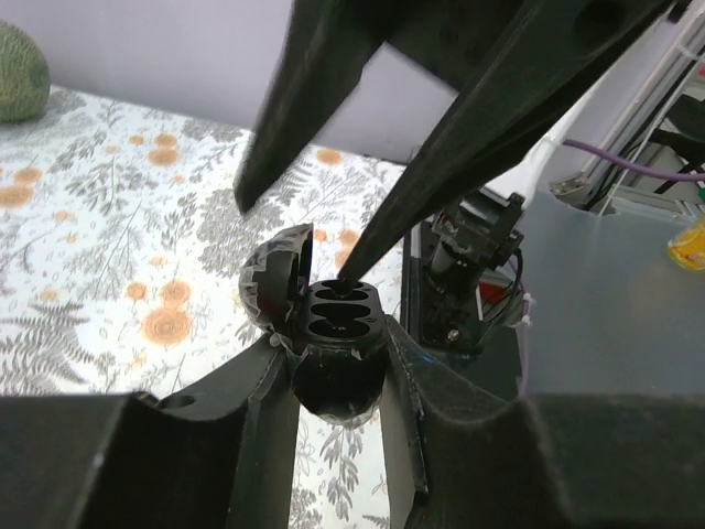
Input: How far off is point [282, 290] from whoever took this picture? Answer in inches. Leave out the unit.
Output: 3.9
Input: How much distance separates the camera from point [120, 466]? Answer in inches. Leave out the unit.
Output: 1.2
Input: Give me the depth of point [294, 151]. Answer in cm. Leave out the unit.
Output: 12.5
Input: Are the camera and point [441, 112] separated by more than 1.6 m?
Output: no
